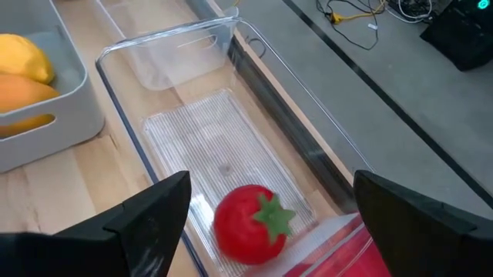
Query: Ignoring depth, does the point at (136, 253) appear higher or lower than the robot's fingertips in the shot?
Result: lower
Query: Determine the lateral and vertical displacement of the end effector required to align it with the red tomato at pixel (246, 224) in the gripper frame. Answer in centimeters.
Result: left: 1.2 cm; down: 7.8 cm
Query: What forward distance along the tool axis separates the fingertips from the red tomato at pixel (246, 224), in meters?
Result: ~0.068 m
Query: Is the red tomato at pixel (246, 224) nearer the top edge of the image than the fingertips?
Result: no
